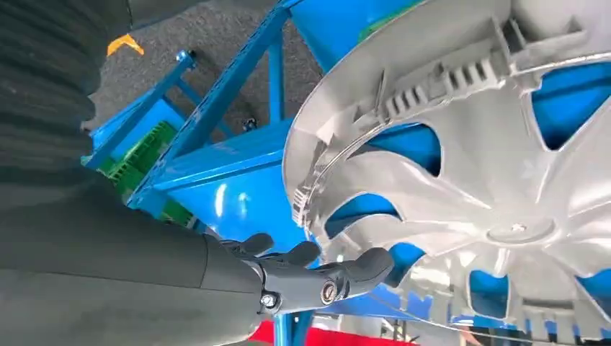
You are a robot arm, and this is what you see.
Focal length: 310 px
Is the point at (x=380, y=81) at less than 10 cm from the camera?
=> No
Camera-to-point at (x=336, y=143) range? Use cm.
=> 19.9
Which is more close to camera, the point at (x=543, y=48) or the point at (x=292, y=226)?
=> point at (x=543, y=48)
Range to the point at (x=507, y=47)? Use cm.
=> 12.6
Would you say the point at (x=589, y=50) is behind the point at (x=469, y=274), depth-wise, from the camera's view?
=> No
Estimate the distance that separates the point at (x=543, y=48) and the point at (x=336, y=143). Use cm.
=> 11.1
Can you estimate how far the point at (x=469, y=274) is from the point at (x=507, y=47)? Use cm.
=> 27.8
